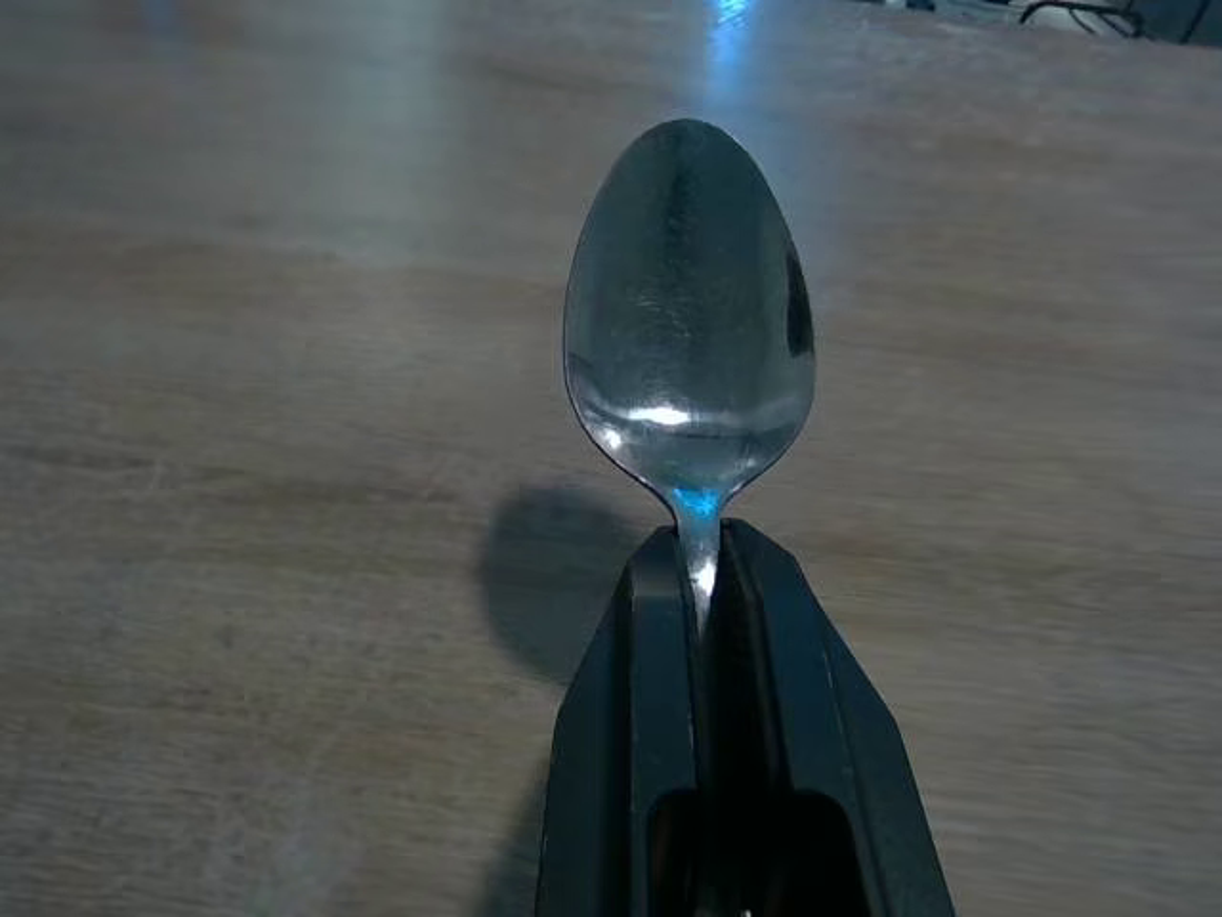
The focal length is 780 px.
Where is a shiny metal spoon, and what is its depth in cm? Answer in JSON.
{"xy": [690, 342], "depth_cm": 11.4}
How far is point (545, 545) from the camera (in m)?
0.156
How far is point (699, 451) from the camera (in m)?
0.111
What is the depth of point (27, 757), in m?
0.119
